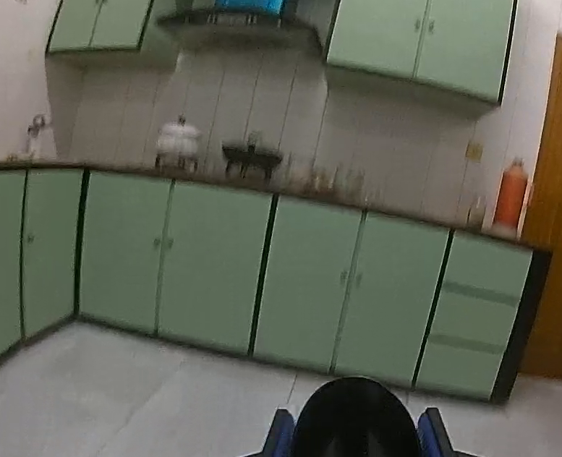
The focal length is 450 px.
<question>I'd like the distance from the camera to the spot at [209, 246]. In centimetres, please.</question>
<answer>approximately 189.5 centimetres</answer>
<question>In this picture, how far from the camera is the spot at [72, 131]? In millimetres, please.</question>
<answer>approximately 2550 millimetres</answer>
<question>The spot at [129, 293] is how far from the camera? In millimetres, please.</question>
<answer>approximately 1991 millimetres</answer>
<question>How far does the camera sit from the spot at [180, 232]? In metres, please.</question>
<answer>approximately 1.915 metres</answer>
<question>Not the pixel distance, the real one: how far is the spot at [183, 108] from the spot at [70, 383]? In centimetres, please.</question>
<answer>approximately 157.1 centimetres</answer>
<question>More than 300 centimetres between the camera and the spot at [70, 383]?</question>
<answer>no</answer>
